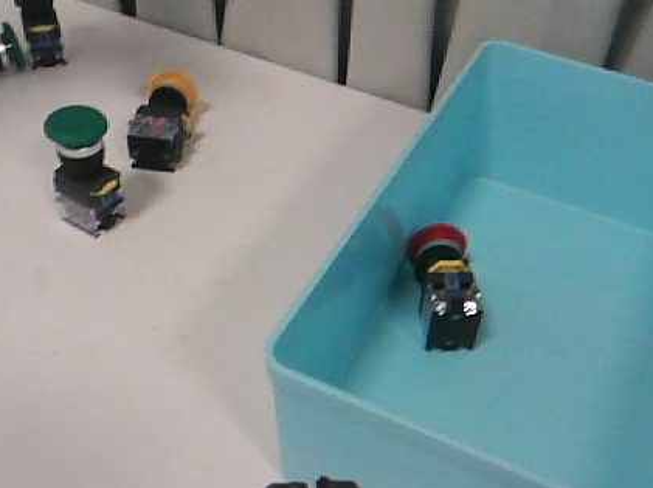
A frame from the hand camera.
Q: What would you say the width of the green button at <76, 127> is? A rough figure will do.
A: Looks like 0.04 m.
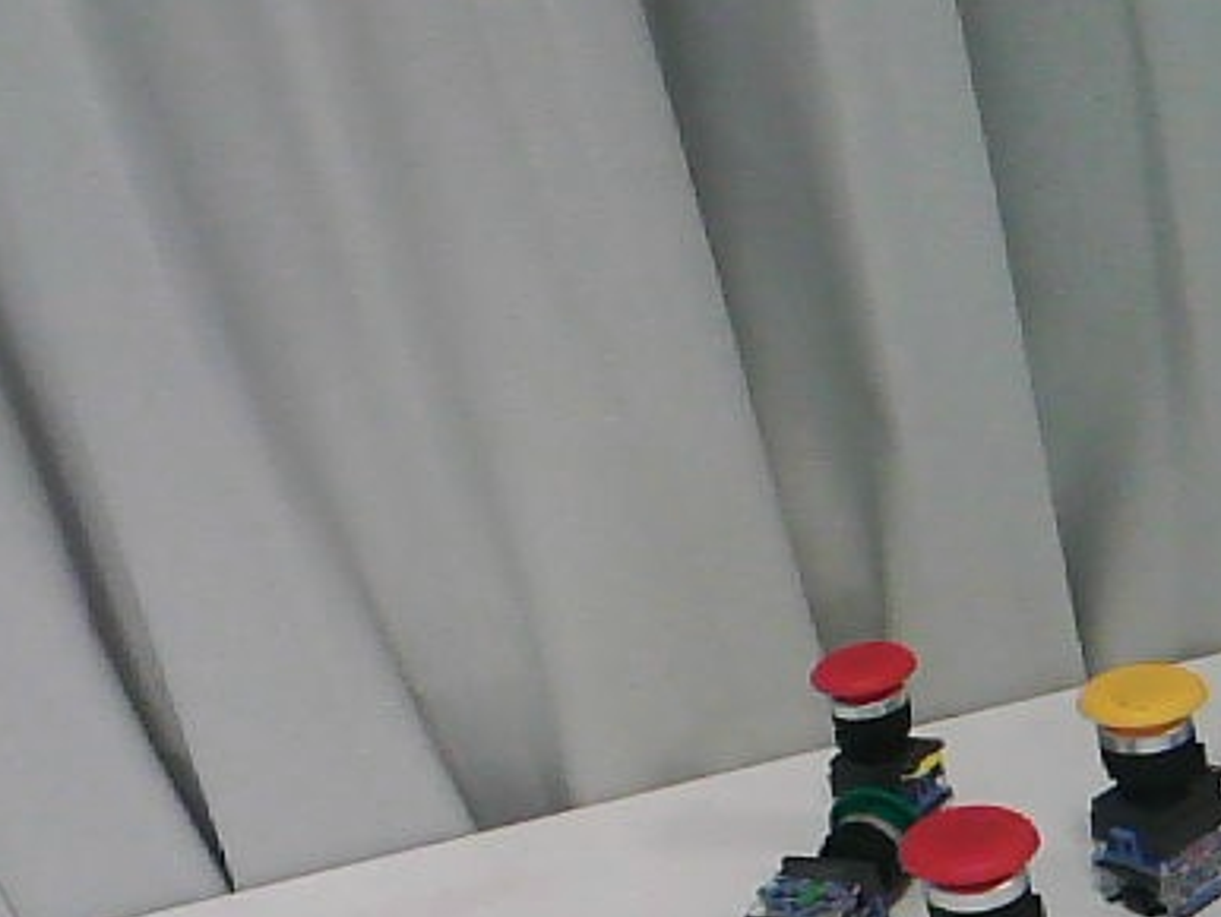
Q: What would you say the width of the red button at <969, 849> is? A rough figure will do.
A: Looks like 0.04 m.
